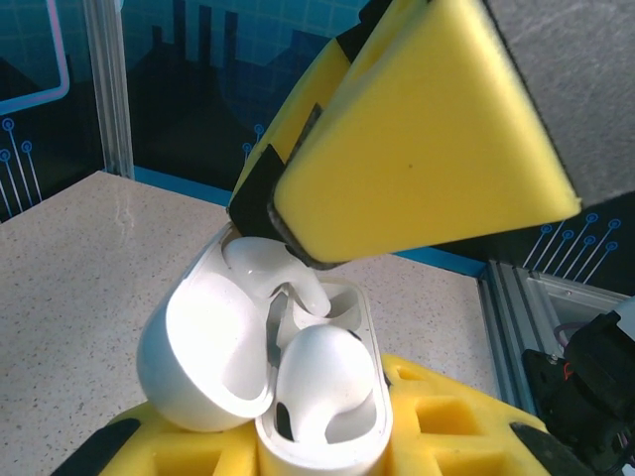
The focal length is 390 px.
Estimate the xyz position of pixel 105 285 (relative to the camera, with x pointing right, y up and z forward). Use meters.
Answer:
(-0.269, -0.061, 0.487)

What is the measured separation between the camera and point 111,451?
0.056m

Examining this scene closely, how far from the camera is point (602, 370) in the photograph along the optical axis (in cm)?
35.5

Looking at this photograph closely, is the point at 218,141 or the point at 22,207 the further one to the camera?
the point at 218,141

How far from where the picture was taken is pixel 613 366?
0.349 meters

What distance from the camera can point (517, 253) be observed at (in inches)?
26.79

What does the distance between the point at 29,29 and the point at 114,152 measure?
23.9 centimetres

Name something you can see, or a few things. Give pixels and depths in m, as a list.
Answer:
- open white charging case [198,347]: 0.056 m

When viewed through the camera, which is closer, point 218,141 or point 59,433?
point 59,433

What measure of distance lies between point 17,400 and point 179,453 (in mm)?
410

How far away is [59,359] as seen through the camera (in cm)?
39.3

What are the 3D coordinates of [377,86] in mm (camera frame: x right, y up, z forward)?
(8, 19, 49)

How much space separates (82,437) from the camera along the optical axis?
337 mm

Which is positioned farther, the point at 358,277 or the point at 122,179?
the point at 122,179

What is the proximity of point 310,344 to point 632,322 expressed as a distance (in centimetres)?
40.9

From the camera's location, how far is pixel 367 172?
54 millimetres

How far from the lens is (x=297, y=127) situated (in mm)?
99

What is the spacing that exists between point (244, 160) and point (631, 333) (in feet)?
1.965
